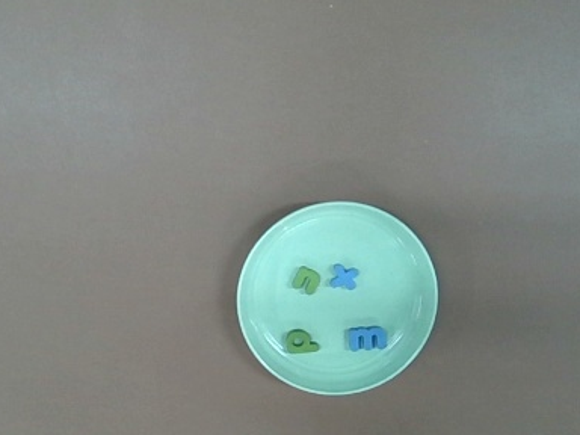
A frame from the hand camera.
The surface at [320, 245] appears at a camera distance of 60.5 cm.
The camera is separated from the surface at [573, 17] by 60.4 cm.
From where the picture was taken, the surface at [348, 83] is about 59.3 cm away.
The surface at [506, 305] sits 63.3 cm from the camera.
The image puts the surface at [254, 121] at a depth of 58.9 cm.
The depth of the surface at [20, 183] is 57.6 cm.
